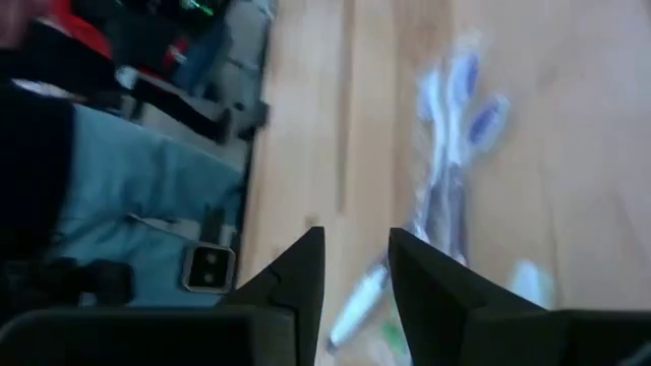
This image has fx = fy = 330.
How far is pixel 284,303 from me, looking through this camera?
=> 2.4 in
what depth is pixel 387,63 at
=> 9.9 in
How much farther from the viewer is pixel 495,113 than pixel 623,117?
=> 1.6 in
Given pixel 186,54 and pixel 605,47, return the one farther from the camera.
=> pixel 186,54
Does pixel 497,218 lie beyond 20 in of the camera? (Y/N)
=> N
